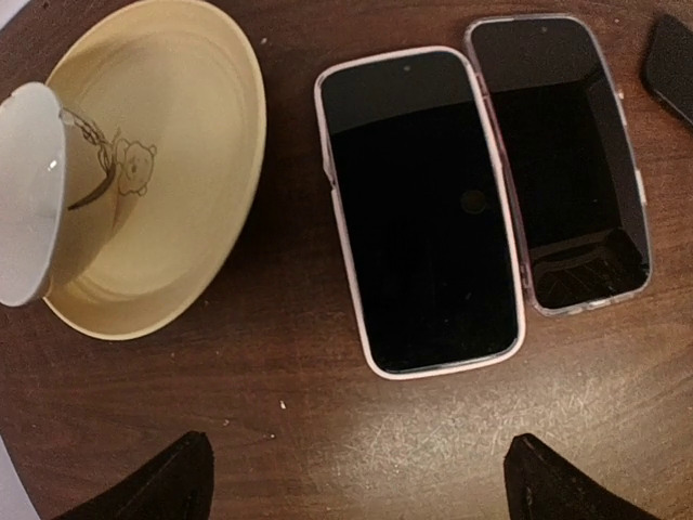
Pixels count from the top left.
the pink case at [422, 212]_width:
7.7 cm
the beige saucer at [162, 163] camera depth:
17.8 cm
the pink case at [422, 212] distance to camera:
15.6 cm
